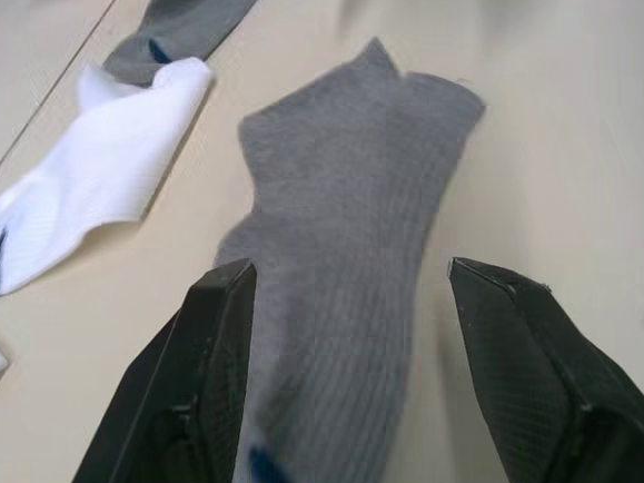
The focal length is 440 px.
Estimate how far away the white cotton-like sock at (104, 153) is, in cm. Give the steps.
Real size ≈ 14.2 cm
Endpoints: (8, 292), (167, 65)
Size in the image = √((167 − 8)² + (292 − 65)²) = 277 px
Depth = focal length × real size / size in the image = 440 × 14.2 / 277 = 22.6 cm
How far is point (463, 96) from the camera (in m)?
0.170
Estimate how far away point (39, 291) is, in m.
0.201
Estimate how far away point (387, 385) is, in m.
0.110
